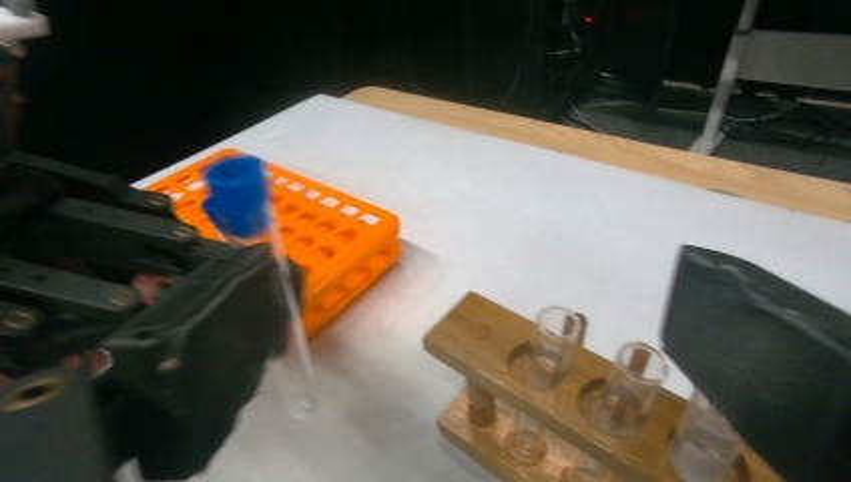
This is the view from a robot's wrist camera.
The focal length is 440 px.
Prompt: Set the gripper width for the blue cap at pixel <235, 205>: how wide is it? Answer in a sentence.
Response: The real-world width of the blue cap at pixel <235, 205> is close to 14 mm.

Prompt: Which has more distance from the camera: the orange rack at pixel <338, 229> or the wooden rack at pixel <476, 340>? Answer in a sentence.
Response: Comparing how far the wooden rack at pixel <476, 340> and the orange rack at pixel <338, 229> are from the camera, the farther is the orange rack.

